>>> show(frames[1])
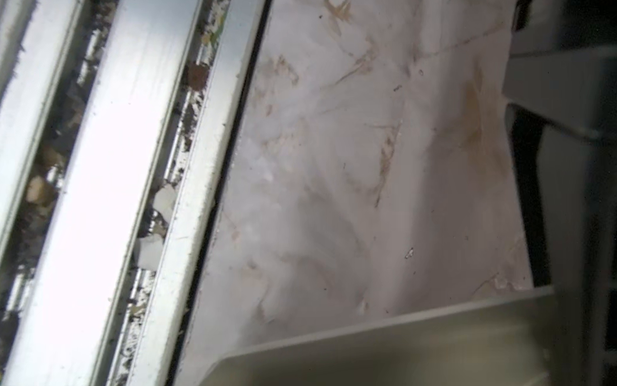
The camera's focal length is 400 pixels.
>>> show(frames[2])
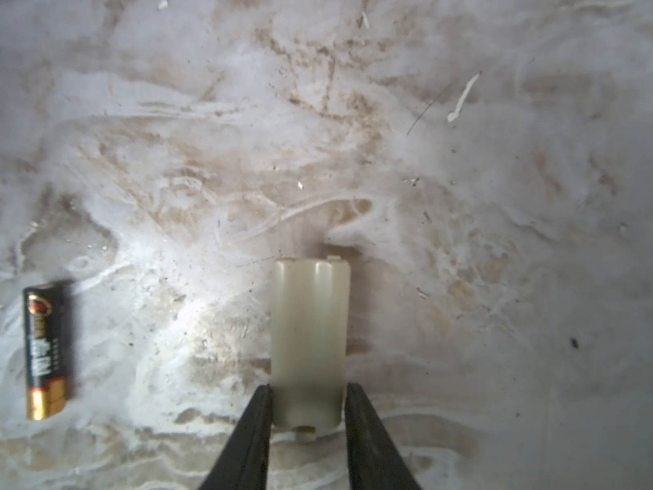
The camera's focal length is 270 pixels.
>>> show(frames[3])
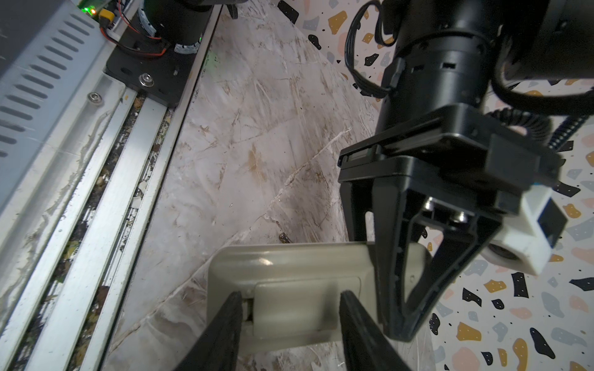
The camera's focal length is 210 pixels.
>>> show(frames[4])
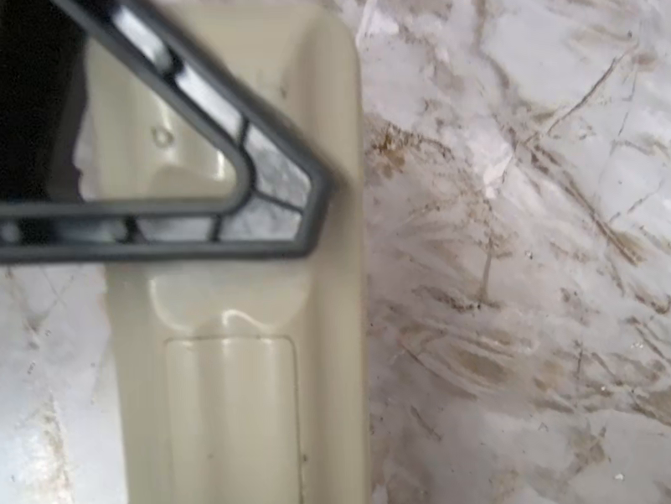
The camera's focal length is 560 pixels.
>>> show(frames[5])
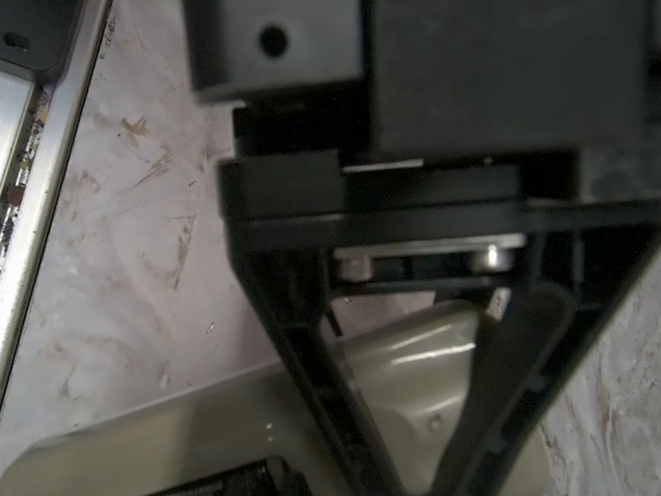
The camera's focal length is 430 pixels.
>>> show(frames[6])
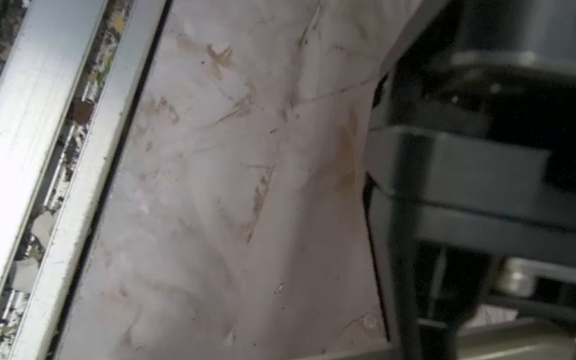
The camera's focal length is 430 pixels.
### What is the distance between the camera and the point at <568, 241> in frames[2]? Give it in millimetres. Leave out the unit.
107

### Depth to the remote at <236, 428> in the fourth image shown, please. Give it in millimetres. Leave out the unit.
103

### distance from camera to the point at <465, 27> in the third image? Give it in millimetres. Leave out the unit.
113

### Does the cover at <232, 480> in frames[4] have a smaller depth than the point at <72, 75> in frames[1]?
Yes

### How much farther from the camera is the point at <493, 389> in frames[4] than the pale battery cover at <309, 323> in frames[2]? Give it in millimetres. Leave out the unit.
156

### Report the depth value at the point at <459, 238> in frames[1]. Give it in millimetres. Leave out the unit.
180

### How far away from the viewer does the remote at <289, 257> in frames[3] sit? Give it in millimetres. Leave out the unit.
105

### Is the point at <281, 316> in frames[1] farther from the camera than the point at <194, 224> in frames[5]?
No

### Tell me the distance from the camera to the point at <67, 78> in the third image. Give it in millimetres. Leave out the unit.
195

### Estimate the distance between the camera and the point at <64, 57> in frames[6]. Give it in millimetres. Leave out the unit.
174

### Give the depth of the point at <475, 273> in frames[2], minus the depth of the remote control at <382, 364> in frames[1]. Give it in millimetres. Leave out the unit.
22

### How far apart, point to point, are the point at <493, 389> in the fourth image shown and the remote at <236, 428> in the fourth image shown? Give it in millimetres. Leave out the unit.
168

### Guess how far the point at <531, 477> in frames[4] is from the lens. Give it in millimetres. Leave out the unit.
225

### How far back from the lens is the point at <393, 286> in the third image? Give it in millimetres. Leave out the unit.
108

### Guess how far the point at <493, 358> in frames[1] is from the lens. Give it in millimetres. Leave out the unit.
74

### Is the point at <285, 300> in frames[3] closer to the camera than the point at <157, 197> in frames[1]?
Yes

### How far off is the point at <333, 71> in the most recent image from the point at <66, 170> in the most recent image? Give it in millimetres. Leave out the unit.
133

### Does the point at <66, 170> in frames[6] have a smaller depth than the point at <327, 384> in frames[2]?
No

